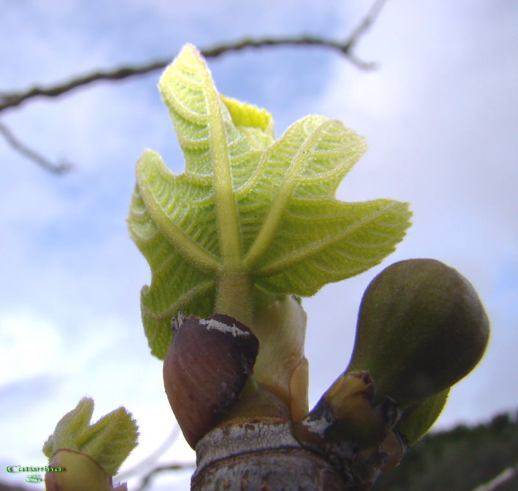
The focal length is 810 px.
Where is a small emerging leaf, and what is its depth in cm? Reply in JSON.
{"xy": [247, 208], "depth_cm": 11.3}
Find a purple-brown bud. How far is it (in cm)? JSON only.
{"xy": [207, 369], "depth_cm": 9.3}
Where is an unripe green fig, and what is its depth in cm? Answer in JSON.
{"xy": [419, 330], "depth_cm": 9.2}
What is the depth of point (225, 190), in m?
0.11
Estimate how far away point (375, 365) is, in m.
0.09
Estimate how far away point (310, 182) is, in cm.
11.2
